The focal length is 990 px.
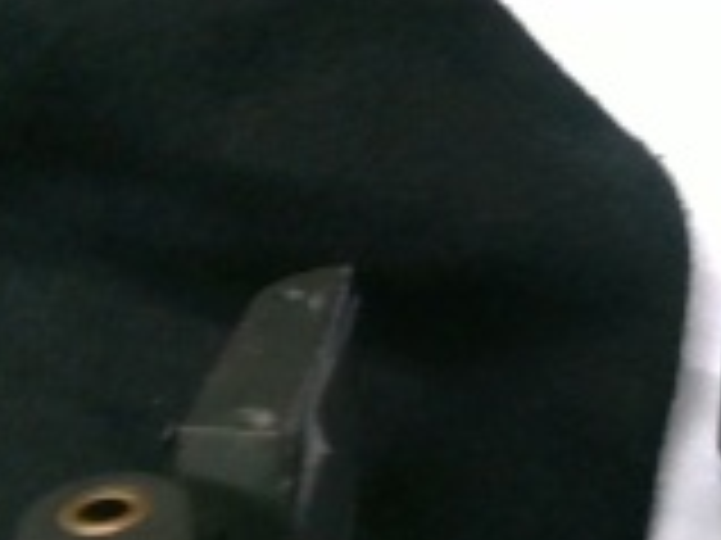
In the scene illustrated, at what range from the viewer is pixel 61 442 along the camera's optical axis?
0.380ft

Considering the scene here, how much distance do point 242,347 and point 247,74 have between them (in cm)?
5.2

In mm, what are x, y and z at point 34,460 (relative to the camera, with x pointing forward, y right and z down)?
(116, -37, 22)

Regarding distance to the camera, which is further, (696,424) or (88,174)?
(88,174)

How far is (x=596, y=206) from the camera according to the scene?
0.396 ft

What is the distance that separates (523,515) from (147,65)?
72mm

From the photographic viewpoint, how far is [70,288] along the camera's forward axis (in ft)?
0.463

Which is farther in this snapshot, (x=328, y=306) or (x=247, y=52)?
(x=247, y=52)

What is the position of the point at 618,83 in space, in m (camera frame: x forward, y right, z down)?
(0.134, 0.036, -0.026)

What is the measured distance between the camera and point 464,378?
113mm

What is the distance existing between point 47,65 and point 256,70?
2.5cm

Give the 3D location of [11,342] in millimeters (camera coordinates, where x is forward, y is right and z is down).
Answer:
(131, -44, 9)

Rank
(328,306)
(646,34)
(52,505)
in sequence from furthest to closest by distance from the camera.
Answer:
(646,34) → (328,306) → (52,505)

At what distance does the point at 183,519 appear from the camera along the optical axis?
0.067 meters

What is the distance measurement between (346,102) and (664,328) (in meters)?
0.049

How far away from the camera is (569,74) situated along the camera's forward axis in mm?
132

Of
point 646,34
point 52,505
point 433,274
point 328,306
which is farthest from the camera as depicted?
point 646,34

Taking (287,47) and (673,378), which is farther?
(287,47)

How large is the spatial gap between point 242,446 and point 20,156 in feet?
0.271

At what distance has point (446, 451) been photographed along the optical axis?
0.109 m

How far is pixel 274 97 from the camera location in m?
0.127

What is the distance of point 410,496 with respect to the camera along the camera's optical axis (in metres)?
0.107
